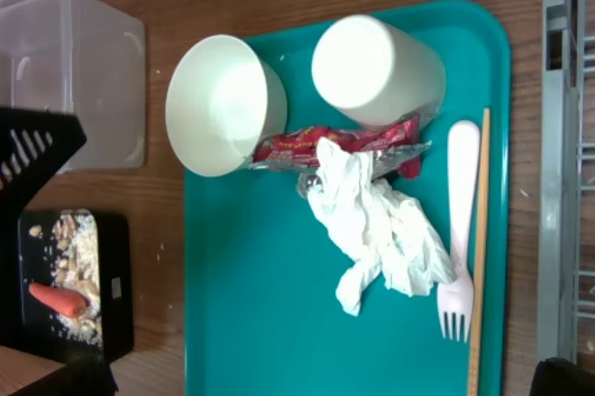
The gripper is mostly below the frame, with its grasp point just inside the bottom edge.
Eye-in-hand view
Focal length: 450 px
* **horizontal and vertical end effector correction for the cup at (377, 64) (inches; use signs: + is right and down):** [1.2, -1.7]
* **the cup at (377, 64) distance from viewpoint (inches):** 10.5
